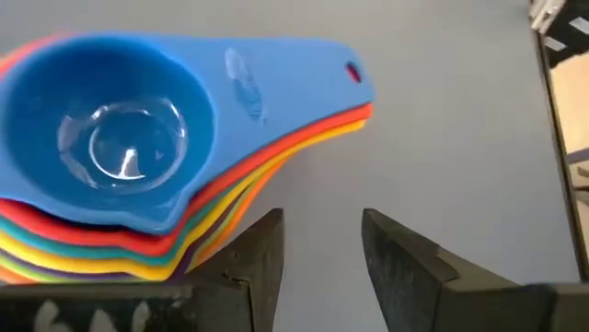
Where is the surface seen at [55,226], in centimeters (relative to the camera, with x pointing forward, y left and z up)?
(6.7, 5.5, -1.3)

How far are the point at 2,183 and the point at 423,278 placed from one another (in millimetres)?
91

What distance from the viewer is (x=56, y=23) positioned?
0.383 feet

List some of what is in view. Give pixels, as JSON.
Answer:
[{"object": "handles", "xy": [207, 243]}, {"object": "blue cup", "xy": [121, 148]}]

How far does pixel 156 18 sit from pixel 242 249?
0.382 feet

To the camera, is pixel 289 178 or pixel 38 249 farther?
pixel 289 178

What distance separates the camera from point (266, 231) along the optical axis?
84 millimetres

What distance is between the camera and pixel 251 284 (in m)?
0.060

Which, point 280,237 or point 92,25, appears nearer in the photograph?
point 280,237

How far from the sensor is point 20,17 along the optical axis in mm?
113

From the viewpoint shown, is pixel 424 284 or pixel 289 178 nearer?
pixel 424 284

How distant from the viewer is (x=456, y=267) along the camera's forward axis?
6.3 centimetres

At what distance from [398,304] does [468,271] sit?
0.072ft

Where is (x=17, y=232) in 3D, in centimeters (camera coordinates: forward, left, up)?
(6.6, 6.3, -1.4)

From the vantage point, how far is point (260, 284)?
67mm

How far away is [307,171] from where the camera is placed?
0.146m

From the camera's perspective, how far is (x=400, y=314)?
0.247ft
